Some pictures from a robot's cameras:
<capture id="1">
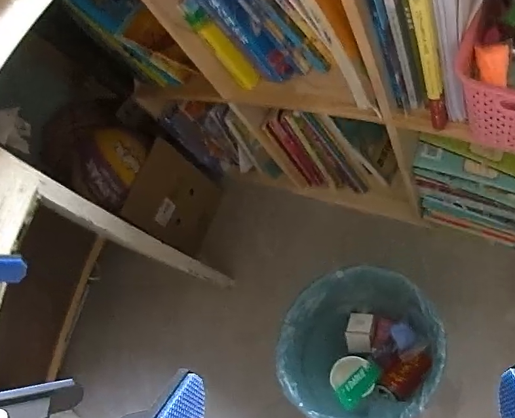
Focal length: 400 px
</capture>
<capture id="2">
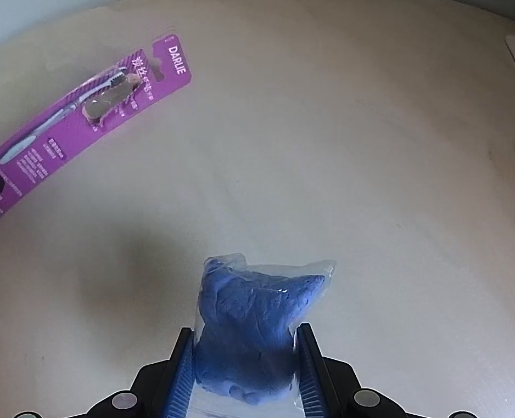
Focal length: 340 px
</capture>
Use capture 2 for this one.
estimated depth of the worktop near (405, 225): 16 centimetres.
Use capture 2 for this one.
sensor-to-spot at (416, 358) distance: 13 centimetres.
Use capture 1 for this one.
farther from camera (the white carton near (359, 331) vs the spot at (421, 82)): The white carton near (359, 331).
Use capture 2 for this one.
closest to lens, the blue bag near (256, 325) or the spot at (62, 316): The blue bag near (256, 325).
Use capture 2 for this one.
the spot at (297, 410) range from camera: 12 centimetres.
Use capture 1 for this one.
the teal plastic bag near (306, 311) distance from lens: 59 centimetres.
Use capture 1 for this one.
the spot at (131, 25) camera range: 66 centimetres.
